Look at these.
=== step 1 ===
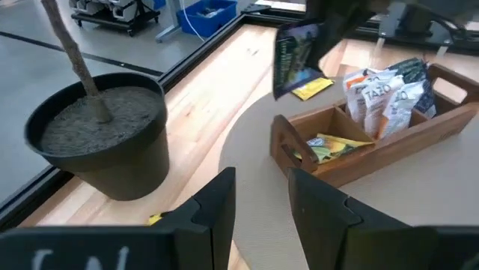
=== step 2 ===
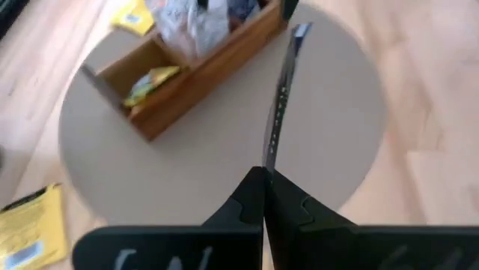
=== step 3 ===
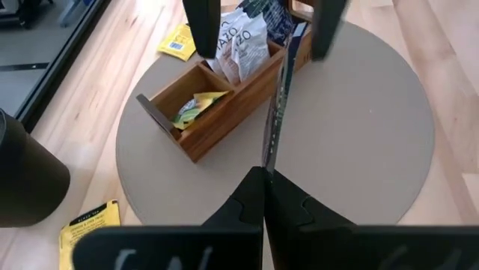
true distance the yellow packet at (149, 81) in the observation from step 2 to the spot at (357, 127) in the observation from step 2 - 225 millimeters
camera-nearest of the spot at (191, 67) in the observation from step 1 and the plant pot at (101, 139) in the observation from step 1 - The plant pot at (101, 139) in the observation from step 1
